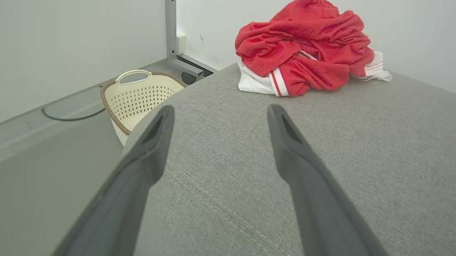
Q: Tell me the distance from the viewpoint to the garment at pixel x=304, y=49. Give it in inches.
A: 14.2 in
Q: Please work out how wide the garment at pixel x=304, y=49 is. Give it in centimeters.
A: 13.8 cm
